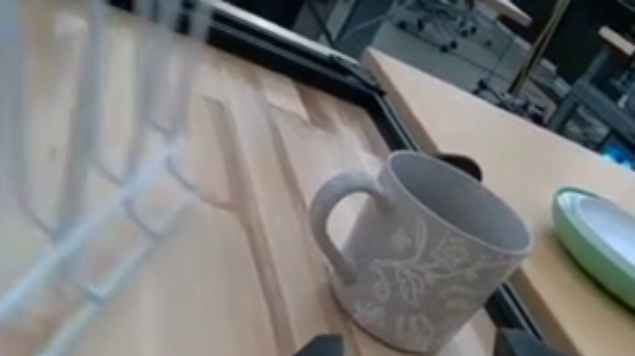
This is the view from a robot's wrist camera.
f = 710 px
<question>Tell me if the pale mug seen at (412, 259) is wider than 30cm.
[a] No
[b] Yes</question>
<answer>a</answer>
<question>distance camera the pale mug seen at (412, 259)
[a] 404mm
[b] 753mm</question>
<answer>a</answer>
